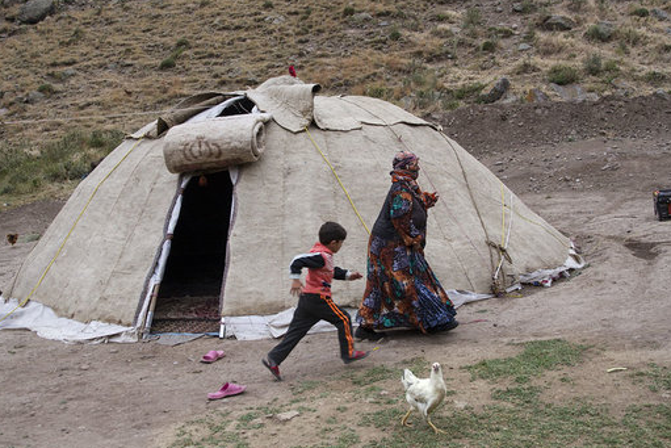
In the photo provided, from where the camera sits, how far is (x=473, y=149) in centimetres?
1542

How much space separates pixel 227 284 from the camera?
18.9 feet

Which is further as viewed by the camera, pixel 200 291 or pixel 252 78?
pixel 252 78

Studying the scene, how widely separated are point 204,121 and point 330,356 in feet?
8.67

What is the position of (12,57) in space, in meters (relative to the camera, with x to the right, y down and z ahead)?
(-13.62, -7.03, 27.86)

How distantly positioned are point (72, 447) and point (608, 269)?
5.04 metres

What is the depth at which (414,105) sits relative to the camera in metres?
18.1

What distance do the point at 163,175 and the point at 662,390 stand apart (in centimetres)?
476

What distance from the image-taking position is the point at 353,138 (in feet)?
22.4

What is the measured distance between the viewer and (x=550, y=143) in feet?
48.9

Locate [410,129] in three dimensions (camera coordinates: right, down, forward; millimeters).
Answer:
(813, -1029, 7308)

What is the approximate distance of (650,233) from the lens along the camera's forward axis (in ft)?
25.8

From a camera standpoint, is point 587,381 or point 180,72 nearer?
point 587,381

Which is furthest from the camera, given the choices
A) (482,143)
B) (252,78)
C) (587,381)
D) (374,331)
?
(252,78)

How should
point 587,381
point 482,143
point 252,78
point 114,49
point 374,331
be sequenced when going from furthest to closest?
point 114,49
point 252,78
point 482,143
point 374,331
point 587,381

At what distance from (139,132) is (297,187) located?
2216 mm

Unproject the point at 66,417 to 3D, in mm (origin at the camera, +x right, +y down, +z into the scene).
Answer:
(-1729, 1239, 4254)

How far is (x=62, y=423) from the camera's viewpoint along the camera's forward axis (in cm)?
414

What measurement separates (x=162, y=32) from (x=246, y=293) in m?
25.2

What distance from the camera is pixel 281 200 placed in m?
6.20

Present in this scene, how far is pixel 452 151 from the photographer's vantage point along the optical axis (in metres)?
7.42

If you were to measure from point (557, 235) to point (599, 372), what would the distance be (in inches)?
147
